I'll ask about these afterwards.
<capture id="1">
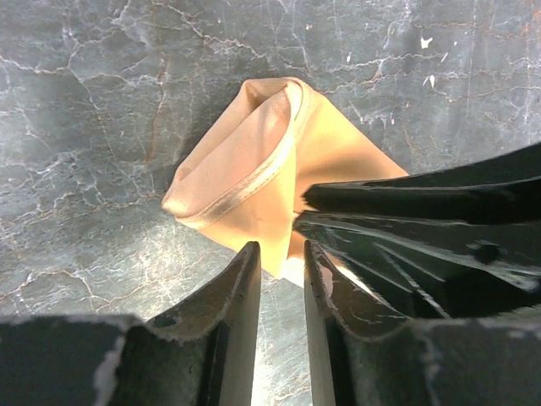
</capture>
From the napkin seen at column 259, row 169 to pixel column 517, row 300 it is 4 inches.
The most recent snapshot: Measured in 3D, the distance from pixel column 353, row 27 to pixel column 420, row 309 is 6 inches.
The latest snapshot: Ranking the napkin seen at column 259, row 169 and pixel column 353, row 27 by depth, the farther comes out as pixel column 353, row 27.
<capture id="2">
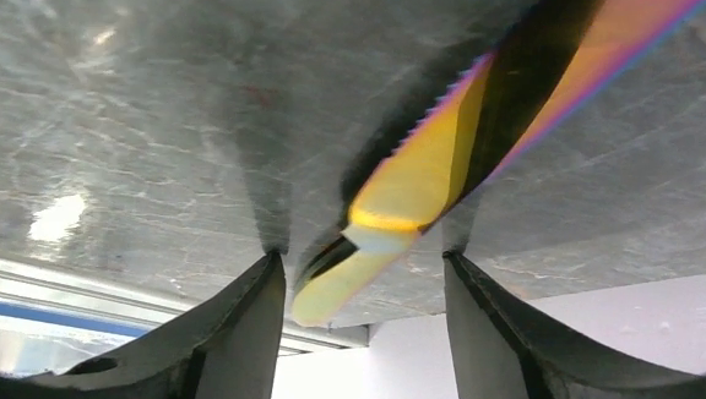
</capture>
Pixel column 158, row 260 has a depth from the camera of 6 inches.
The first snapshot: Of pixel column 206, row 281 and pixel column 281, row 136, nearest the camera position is pixel column 281, row 136.
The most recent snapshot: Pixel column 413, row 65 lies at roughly 3 inches from the camera.
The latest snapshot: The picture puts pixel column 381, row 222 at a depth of 4 inches.
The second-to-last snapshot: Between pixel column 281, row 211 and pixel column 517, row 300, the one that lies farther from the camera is pixel column 281, row 211.
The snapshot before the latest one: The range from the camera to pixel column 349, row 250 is 7 inches.
